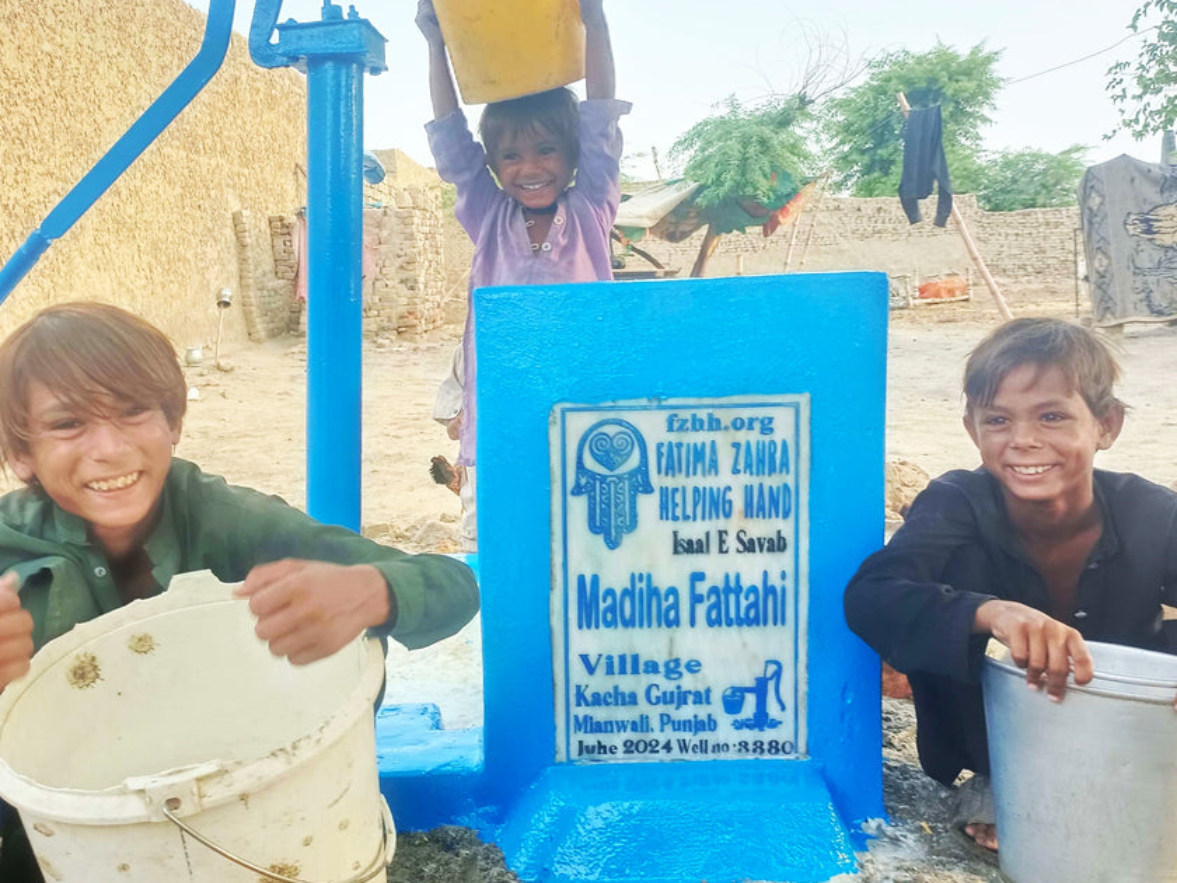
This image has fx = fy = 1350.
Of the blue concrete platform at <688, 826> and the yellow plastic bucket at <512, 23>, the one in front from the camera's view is the blue concrete platform.
